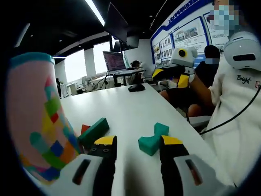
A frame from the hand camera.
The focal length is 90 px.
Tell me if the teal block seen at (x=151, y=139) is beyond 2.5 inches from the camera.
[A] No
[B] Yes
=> [B]
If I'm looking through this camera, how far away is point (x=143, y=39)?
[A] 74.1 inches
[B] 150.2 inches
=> [B]
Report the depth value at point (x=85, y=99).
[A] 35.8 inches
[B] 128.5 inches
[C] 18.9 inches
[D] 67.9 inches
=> [C]
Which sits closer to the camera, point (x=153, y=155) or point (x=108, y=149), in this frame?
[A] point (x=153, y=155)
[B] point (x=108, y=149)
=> [B]
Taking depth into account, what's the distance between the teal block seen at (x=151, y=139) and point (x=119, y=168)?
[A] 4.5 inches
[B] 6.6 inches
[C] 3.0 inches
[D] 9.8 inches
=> [C]
